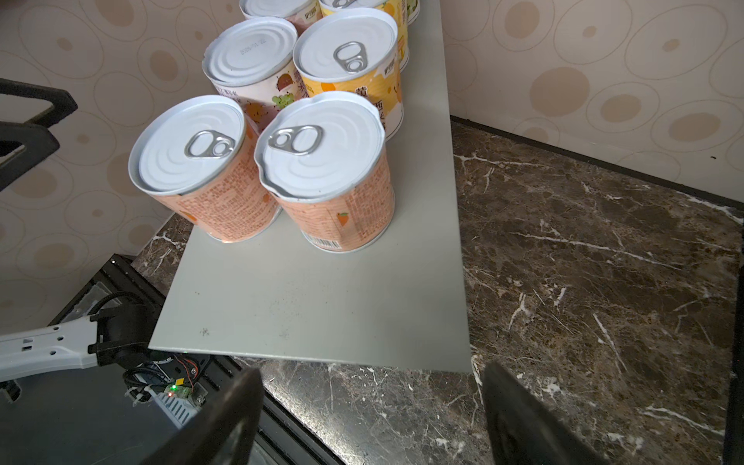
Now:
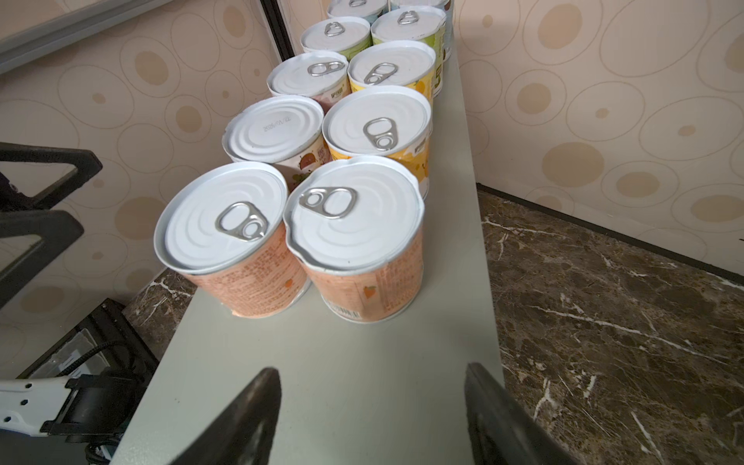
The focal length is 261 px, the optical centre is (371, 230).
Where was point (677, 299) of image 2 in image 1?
[646, 217]
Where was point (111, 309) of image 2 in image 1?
[120, 263]
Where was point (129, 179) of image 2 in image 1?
[113, 133]
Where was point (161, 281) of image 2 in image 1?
[163, 235]
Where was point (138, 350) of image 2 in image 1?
[152, 296]
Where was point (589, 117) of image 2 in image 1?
[576, 38]
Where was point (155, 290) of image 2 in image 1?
[158, 243]
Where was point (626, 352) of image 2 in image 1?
[594, 266]
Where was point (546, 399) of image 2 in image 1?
[521, 309]
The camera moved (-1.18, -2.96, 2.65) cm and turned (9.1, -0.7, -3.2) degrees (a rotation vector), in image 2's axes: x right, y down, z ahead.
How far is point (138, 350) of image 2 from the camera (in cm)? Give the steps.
Same point in image 1: (152, 296)
Lens distortion: small, but non-square pixels can throw off triangulation
Depth by eye ≈ 54.4 cm
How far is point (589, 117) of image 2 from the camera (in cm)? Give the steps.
Same point in image 1: (576, 38)
Lens distortion: small, but non-square pixels can throw off triangulation
Depth by eye ≈ 47.1 cm
